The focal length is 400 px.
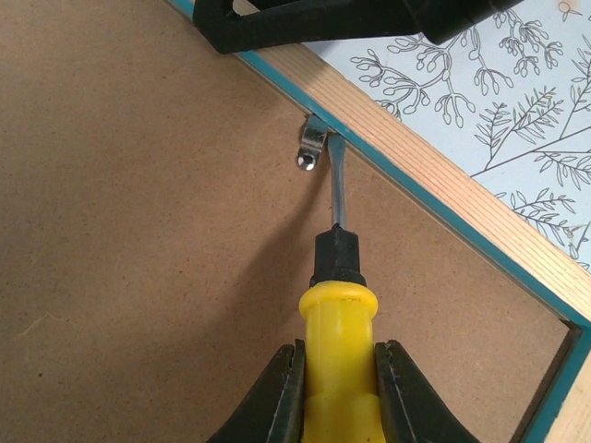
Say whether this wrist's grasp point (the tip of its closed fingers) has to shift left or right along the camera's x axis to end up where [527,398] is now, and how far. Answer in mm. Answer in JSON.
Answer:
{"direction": "right", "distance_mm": 67}

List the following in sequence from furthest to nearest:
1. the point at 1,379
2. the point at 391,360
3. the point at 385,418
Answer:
the point at 1,379 → the point at 391,360 → the point at 385,418

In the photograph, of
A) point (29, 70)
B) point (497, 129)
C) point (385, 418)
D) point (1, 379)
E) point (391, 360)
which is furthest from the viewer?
point (497, 129)

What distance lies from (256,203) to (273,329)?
0.041 m

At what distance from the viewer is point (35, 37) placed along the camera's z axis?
143 millimetres

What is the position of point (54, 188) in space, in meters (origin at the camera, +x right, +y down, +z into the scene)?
(-0.075, -0.010, 0.132)

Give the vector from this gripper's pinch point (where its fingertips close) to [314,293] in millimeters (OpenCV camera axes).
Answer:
(-6, -17, 0)

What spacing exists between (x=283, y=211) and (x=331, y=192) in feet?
0.058

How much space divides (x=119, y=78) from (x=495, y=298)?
0.150m

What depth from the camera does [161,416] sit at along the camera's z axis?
0.390 ft

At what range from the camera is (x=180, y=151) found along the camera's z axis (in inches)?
5.42

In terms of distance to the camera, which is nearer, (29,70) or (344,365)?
(344,365)

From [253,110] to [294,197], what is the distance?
3.5cm

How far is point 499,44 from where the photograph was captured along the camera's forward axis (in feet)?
0.557

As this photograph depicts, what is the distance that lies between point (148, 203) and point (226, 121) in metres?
0.038

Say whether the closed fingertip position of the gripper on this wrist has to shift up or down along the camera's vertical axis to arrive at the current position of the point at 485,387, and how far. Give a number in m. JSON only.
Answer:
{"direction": "down", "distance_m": 0.021}

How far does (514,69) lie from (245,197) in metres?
0.132

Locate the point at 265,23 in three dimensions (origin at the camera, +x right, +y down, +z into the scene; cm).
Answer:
(-0.9, -5.8, 11.9)

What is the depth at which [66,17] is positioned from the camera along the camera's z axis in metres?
0.146

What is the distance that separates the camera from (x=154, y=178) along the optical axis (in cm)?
13.5

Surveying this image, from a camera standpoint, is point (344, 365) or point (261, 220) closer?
point (344, 365)

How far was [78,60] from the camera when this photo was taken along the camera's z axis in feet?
0.467

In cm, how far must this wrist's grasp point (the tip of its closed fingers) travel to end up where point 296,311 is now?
3.8

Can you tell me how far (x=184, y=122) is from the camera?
14.0cm

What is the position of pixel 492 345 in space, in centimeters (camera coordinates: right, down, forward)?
(6.7, 4.2, 13.0)

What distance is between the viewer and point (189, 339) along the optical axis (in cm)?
12.4

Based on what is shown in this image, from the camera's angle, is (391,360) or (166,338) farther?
(166,338)
